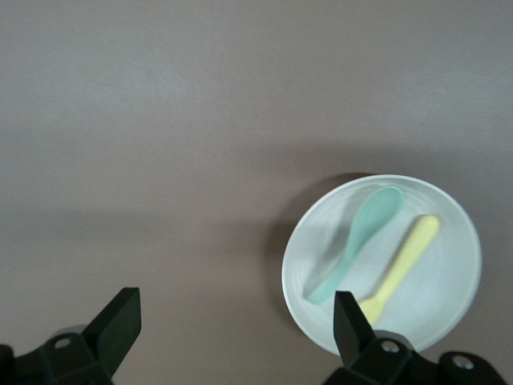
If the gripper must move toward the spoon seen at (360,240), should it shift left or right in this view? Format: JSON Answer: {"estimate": "right"}
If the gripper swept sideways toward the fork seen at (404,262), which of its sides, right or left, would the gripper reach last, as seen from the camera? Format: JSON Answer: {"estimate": "right"}
